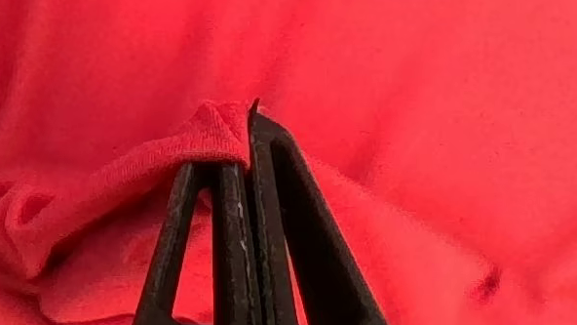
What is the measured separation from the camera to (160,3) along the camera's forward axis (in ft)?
0.612

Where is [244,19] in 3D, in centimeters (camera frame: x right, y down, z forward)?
(-1.5, -4.6, 20.4)

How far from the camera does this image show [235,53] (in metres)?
0.202

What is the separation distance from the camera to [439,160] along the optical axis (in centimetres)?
25.3

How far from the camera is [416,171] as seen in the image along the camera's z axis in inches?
9.71

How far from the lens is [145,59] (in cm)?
18.3

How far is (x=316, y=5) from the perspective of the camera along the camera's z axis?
0.224 m

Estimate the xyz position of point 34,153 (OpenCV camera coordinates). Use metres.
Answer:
(-0.071, -0.002, 0.168)

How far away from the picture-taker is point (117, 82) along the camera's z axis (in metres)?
0.179

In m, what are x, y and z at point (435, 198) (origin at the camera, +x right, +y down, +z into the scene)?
(0.054, 0.014, 0.253)

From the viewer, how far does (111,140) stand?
7.07 inches

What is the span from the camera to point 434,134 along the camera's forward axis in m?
0.251
